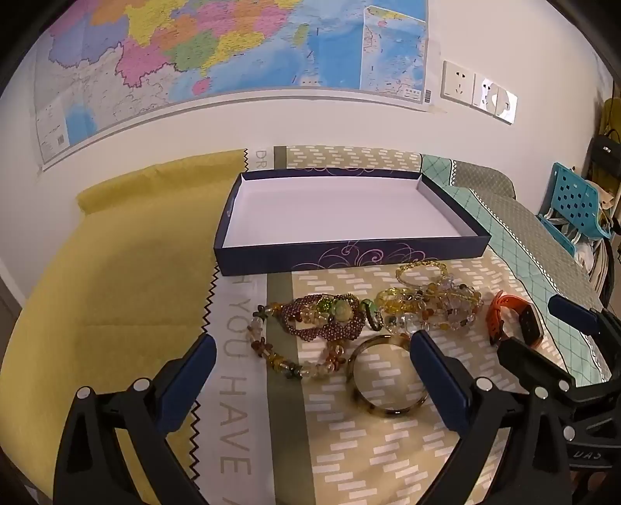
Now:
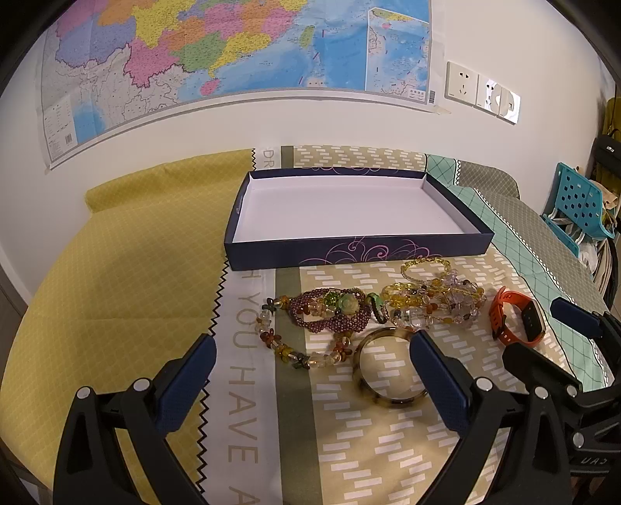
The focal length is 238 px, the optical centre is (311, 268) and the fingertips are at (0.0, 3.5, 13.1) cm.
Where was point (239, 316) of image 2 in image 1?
[230, 323]
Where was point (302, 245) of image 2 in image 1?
[294, 250]
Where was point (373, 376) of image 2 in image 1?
[367, 386]
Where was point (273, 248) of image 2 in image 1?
[264, 253]
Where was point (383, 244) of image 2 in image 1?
[377, 247]
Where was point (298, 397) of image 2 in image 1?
[290, 408]
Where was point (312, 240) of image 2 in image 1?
[304, 244]
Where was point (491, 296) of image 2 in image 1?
[489, 300]
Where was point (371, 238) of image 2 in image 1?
[365, 242]
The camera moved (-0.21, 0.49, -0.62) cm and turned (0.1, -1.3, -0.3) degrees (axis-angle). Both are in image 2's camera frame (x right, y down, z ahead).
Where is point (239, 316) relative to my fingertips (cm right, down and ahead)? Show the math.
Same point in image 1: (230, 323)
Lens distortion: small
Corrected for the turn = (230, 323) rotated by (-0.1, 1.3, 0.3) degrees = (236, 323)
Parallax in y = 323 − 316 = 7 px, too small to triangulate
Depth ≈ 18.3 cm
Right of the camera ≈ -5.8 cm
Down from the camera ≈ 3.8 cm
From the fingertips = (right, down, depth) − fingertips = (-5.8, 3.8, 18.3) − (0.0, 3.5, 13.1) = (-5.8, 0.3, 5.2) cm
Between the fingers? no
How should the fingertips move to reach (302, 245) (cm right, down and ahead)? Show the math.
Same point in image 1: (294, 250)
Lens distortion: small
Corrected for the turn = (294, 250) rotated by (-0.1, 1.3, 0.3) degrees = (300, 250)
Parallax in y = 250 − 245 = 5 px, too small to triangulate
Depth ≈ 20.6 cm
Right of the camera = (x − centre x) × depth / focal length = (302 − 311) × 20.6 / 238 = -0.8 cm
Down from the camera = (y − centre y) × depth / focal length = (245 − 268) × 20.6 / 238 = -2.0 cm
From the fingertips = (right, down, depth) − fingertips = (-0.8, -2.0, 20.6) − (0.0, 3.5, 13.1) = (-0.8, -5.5, 7.5) cm
Between the fingers? no
